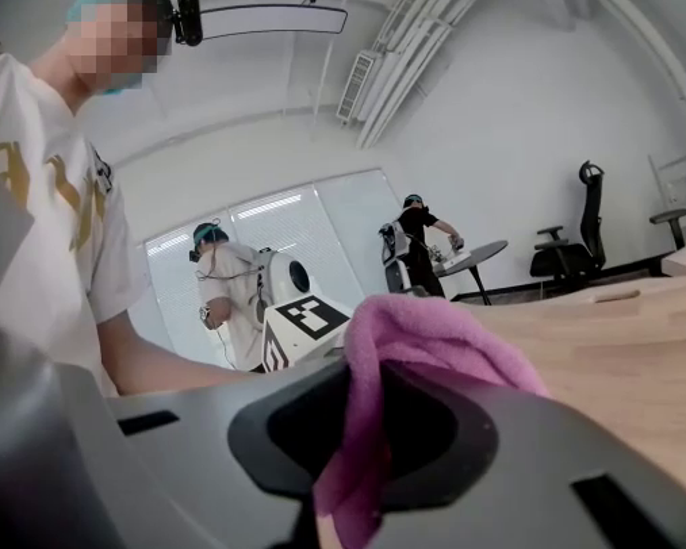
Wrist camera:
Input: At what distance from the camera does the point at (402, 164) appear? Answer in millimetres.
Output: 2633
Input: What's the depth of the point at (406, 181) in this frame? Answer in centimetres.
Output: 270.6
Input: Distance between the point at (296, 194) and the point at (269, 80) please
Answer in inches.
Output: 57.8
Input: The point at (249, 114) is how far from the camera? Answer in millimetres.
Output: 2176
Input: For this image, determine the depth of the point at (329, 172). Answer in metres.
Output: 2.591
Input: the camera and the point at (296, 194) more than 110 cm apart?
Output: Yes
